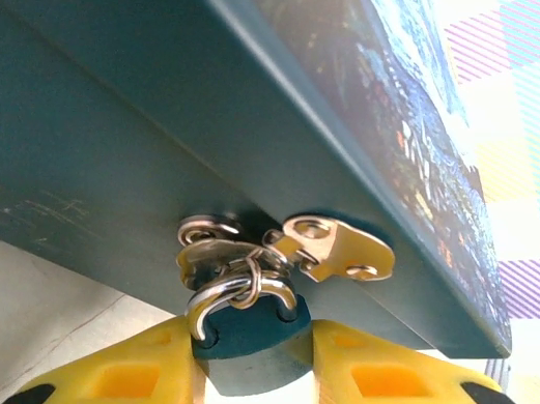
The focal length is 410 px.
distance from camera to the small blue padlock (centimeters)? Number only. 7.7
